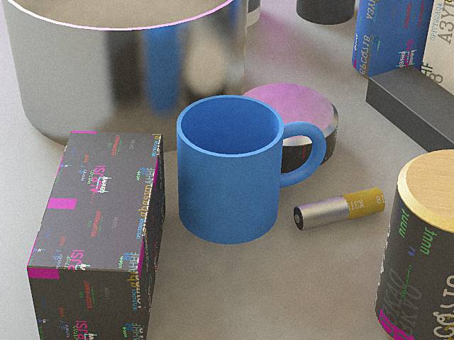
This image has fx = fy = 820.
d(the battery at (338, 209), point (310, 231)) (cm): 2.6
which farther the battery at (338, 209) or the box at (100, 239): battery
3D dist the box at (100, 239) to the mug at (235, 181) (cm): 10.8
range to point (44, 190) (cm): 62.1
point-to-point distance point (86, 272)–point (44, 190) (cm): 17.6
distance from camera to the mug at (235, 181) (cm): 54.4
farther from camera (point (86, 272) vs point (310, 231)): point (310, 231)
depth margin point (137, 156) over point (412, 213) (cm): 9.0
